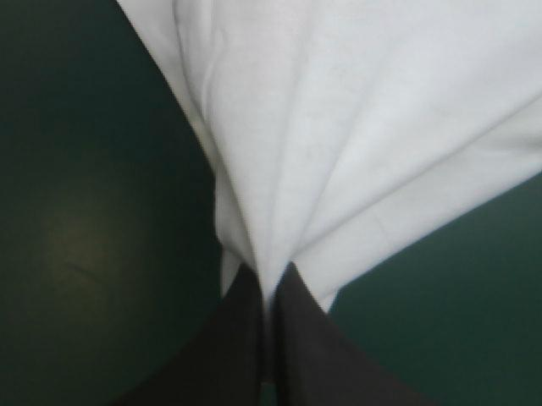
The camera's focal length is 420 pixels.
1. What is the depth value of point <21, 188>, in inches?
Roughly 8.1 inches.
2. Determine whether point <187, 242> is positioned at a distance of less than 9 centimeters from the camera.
no
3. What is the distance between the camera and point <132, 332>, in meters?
Its depth is about 0.208 meters.
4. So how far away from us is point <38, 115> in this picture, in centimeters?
Roughly 20.4 centimeters.
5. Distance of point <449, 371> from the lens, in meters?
It's roughly 0.212 meters from the lens.
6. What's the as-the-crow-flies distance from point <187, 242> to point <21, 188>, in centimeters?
Approximately 8.4 centimeters.
